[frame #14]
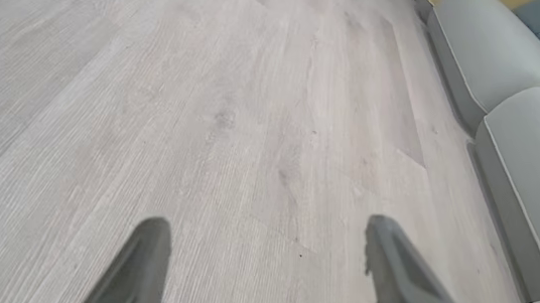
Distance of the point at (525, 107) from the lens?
about 1.74 m

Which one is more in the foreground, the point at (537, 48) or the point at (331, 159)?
the point at (331, 159)

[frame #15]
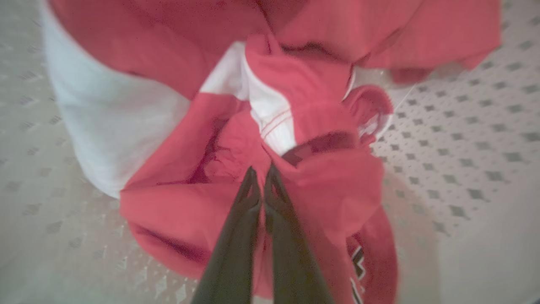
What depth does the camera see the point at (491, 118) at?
about 0.12 m

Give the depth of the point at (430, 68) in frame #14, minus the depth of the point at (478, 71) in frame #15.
2.30 m

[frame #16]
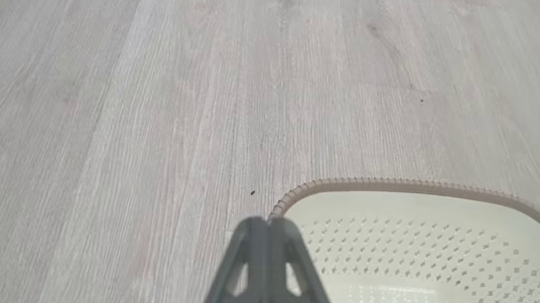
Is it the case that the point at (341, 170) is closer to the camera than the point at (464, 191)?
no

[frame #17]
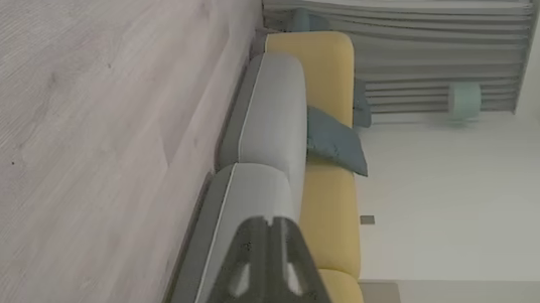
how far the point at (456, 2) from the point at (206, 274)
about 3.55 m

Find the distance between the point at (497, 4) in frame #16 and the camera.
about 1.08 m

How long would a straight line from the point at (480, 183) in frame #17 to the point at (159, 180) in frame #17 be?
about 2.90 m

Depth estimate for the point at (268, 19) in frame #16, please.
about 0.91 m

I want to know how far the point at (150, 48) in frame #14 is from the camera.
about 1.06 m

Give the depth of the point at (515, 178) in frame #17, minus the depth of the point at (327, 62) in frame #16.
2.87 m

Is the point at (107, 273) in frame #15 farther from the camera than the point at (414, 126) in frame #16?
no

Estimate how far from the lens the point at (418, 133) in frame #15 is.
about 0.15 m

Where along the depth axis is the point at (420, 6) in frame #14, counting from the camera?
about 3.21 m

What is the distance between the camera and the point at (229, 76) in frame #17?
about 2.61 m

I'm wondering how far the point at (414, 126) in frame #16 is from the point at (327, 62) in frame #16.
about 0.19 m

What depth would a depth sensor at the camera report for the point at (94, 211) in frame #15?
about 0.13 m

